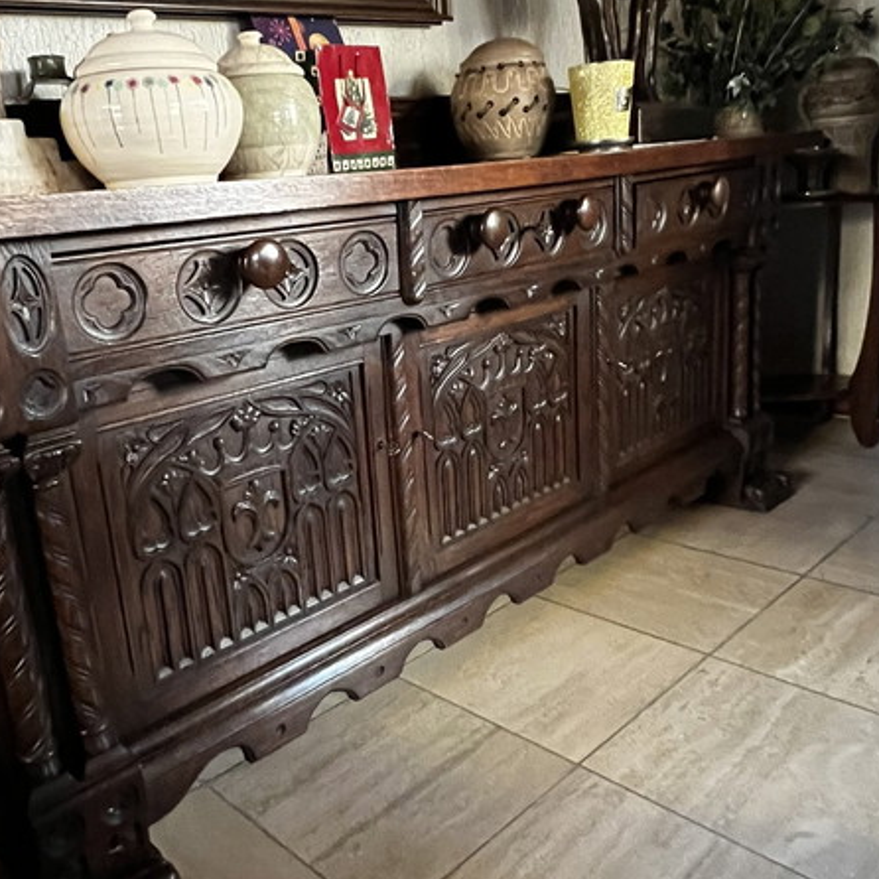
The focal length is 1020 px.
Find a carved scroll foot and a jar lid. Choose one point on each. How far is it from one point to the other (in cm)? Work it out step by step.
Carved scroll foot: at (93, 878), depth ~ 102.4 cm
Jar lid: at (144, 50), depth ~ 98.6 cm
Offset across the image ~ 82.1 cm
Depth offset = 102.4 - 98.6 = 3.8 cm
Total distance = sqrt(offset across the image**2 + depth offset**2) = sqrt(82.1**2 + 3.8**2) = 82.2 cm
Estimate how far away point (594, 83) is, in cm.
151.1
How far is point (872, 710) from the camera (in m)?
1.300
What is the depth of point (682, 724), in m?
1.306
